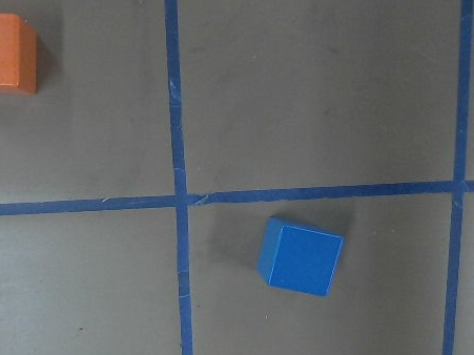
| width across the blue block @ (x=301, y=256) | 6 cm |
